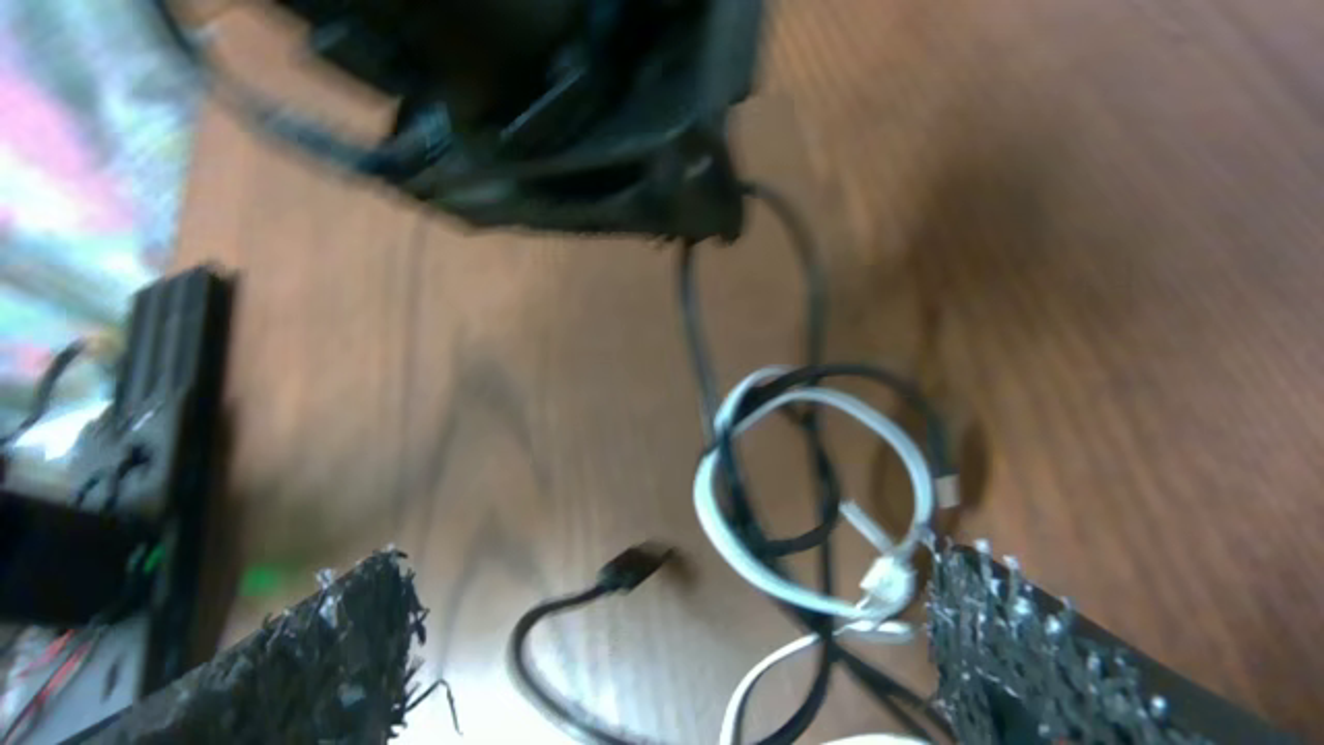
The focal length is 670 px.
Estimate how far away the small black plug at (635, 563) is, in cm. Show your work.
Physical size ≈ 3.2 cm
Endpoints: (604, 587), (662, 544)
Apparent size = √((662 - 604)² + (587 - 544)²) = 72 px
Distance = focal length · physical size / apparent size = 670 · 3.2 / 72 = 29.8 cm
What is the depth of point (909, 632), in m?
0.258
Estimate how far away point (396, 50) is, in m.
0.117
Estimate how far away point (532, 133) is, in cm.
13.7
